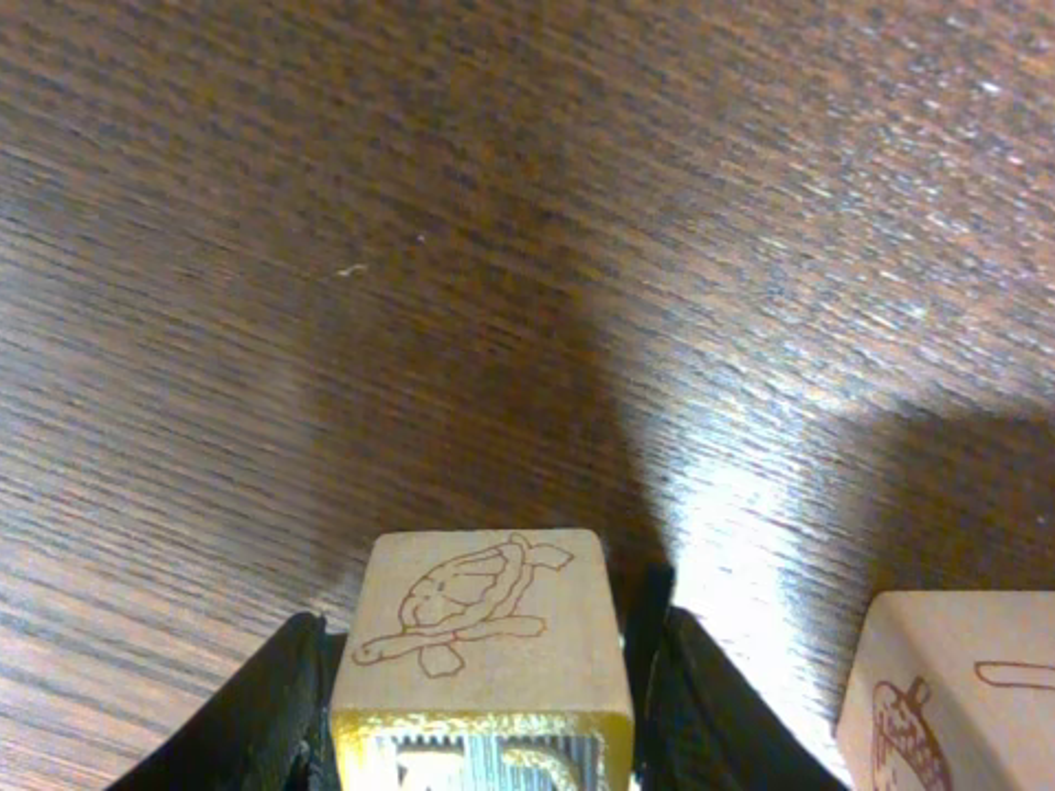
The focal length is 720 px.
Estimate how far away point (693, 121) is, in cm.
7.3
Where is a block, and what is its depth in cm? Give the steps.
Pixel: (482, 695)
Edge pixels: (343, 660), (623, 660)
Apparent span = 623 − 343 = 280 px
True span ≈ 3.0 cm
Depth = focal length × true span / apparent span = 720 × 3.0 / 280 = 7.7 cm
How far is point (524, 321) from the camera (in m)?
0.083
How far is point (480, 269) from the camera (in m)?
0.081
